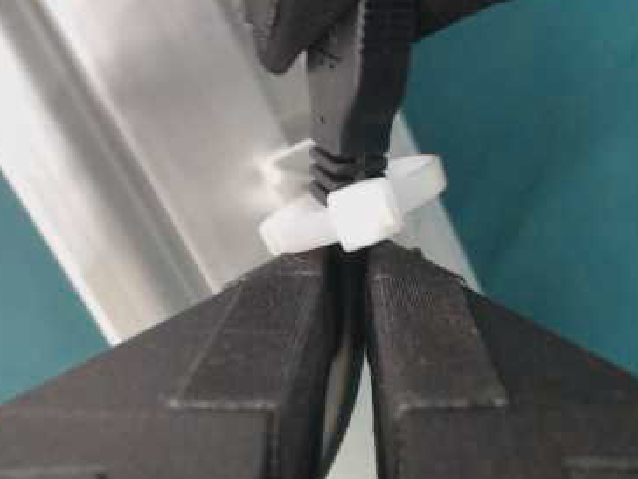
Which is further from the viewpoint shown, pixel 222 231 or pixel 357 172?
pixel 222 231

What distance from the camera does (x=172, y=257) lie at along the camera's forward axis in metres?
0.188

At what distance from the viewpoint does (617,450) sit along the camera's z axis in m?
0.080

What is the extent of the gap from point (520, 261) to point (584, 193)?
19 millimetres

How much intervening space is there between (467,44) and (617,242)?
54 mm

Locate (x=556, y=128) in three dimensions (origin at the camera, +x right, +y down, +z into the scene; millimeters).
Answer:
(47, -22, 222)

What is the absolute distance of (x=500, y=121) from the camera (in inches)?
8.63

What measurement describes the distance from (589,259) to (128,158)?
0.101 metres

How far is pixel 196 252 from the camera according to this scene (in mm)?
189

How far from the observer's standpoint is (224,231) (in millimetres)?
188

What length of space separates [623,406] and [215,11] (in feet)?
0.364

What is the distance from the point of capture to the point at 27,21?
173 millimetres

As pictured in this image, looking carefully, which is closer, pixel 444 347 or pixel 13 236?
pixel 444 347

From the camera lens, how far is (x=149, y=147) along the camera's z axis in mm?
182

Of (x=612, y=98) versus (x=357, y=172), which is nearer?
(x=357, y=172)

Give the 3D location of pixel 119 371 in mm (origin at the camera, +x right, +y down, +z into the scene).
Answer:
(-17, 11, 98)

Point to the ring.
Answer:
(357, 210)

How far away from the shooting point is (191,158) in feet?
0.601
